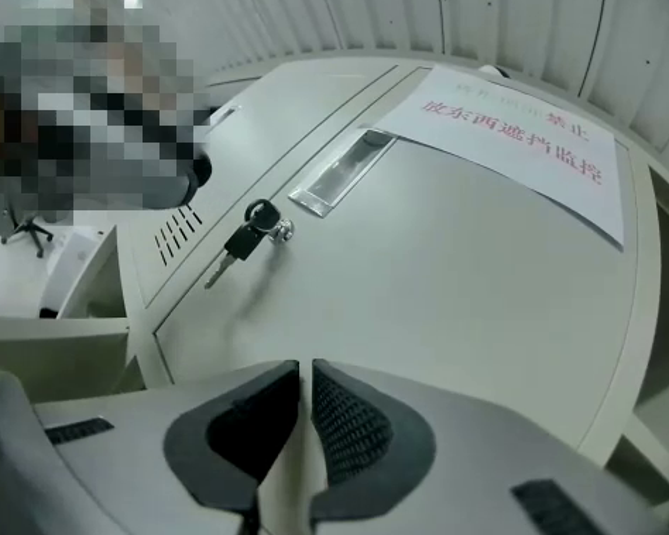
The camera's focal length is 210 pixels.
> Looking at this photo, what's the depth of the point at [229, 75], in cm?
187.8 cm
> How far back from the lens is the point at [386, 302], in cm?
11.6 cm
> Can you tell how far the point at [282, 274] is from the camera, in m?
0.138 m
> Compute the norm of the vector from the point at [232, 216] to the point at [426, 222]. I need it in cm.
15.7 cm
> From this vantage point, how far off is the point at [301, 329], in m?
0.121 m
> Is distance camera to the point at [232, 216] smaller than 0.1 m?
no
